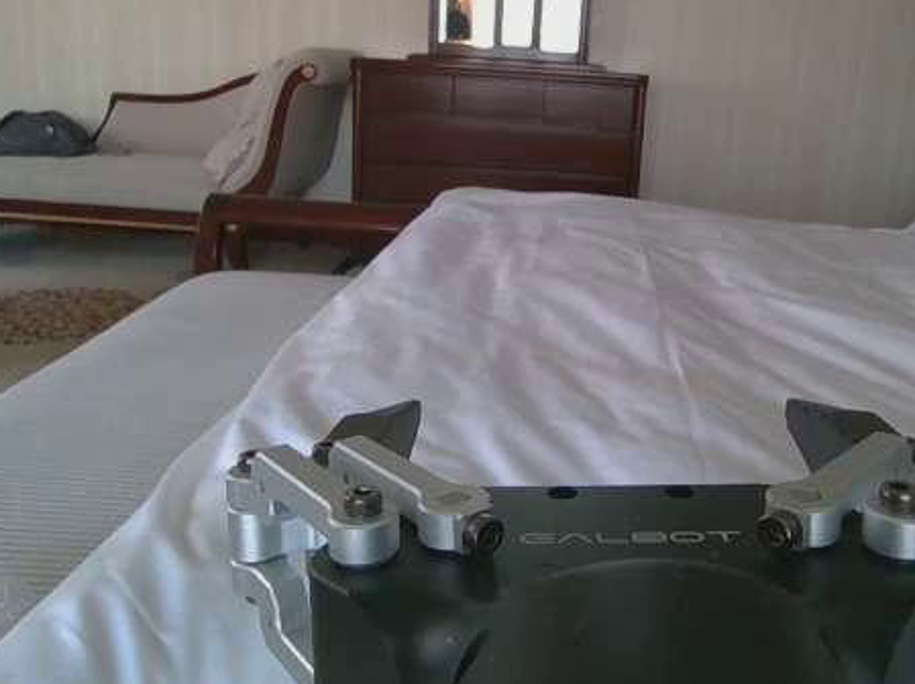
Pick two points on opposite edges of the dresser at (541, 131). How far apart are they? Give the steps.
Real size ≈ 113.2 cm
Edges: (355, 131), (642, 131)
Size in pixels = 642 − 355 = 287 px
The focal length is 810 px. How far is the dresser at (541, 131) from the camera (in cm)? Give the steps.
Distance = focal length × real size ÷ size in pixels = 810 × 113.2 ÷ 287 = 319.5 cm
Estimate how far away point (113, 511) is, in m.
0.819
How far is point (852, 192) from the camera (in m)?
3.693
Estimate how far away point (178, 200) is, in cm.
295.8
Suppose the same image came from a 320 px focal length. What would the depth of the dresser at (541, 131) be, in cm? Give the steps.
Distance = focal length × real size ÷ size in pixels = 320 × 113.2 ÷ 287 = 126.2 cm
